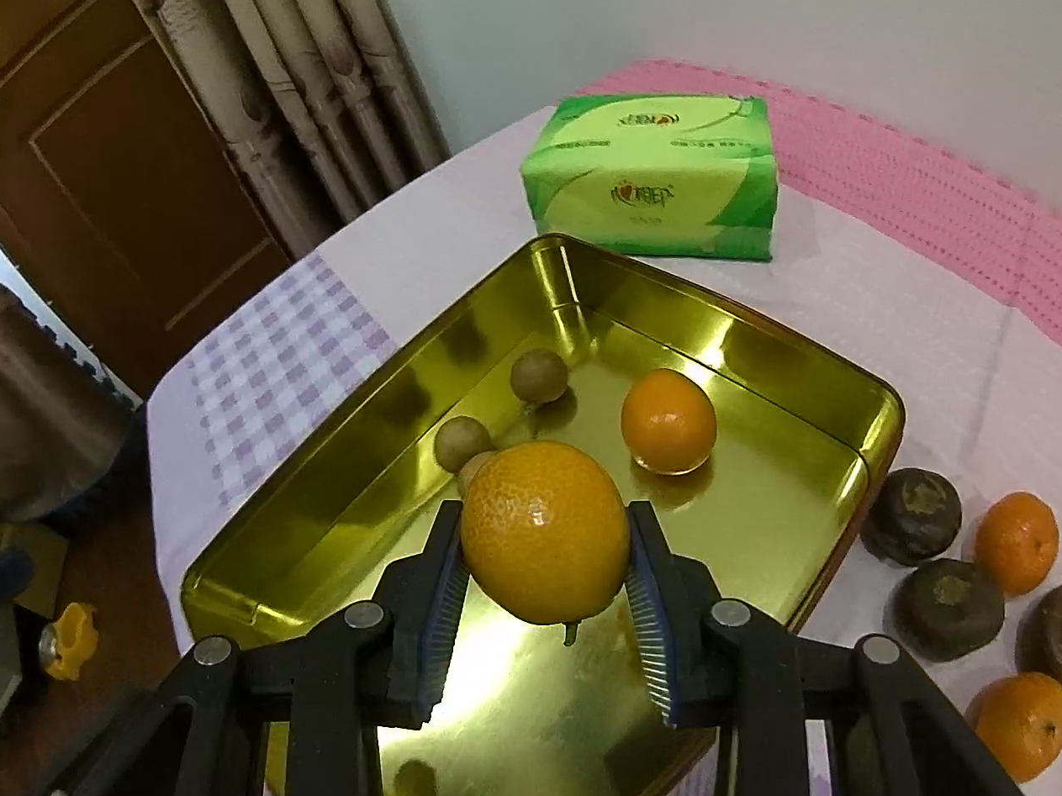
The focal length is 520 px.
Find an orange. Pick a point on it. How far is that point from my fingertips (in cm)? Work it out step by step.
Where the fingertips would meet: pixel (550, 525), depth ≈ 12.9 cm
Orange: pixel (545, 530), depth ≈ 9.8 cm
Forward = object depth − fingertip depth = 9.8 − 12.9 = -3.1 cm
Right of the fingertips ≈ -0.1 cm
Down from the fingertips ≈ -0.8 cm
Total distance = √(forward² + right² + down²) = √((-3.1)² + (-0.1)² + (-0.8)²) = 3.2 cm
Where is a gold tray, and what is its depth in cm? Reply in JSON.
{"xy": [879, 425], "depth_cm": 15.9}
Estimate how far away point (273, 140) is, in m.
0.853
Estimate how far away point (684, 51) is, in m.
0.440
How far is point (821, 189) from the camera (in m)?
0.288
